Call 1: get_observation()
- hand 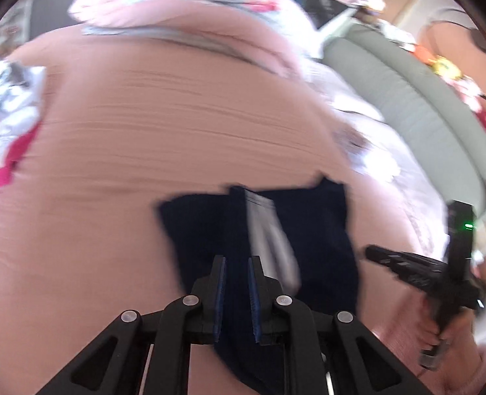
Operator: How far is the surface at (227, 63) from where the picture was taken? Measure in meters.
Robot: 0.536 m
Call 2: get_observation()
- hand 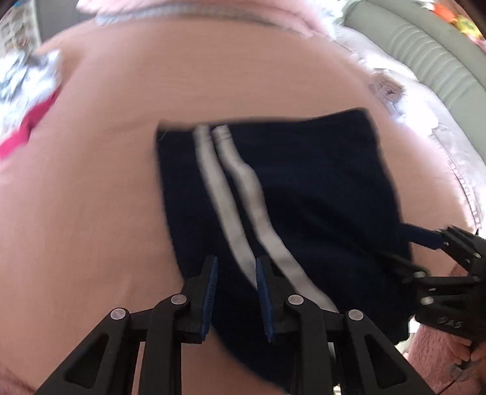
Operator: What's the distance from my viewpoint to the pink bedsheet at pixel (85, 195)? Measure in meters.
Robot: 0.127 m
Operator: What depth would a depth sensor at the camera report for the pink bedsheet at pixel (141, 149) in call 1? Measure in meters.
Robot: 0.230 m
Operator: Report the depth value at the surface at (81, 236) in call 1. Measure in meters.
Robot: 0.145 m
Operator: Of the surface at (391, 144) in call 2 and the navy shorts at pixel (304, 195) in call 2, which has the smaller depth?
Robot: The navy shorts at pixel (304, 195) in call 2
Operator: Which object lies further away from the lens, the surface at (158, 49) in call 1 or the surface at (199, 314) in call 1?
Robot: The surface at (158, 49) in call 1
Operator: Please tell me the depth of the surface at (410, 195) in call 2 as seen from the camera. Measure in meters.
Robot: 0.210 m
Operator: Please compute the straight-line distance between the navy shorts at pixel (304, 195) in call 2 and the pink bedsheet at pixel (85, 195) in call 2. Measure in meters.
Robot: 0.182 m
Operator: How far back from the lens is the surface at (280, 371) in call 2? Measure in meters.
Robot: 0.105 m
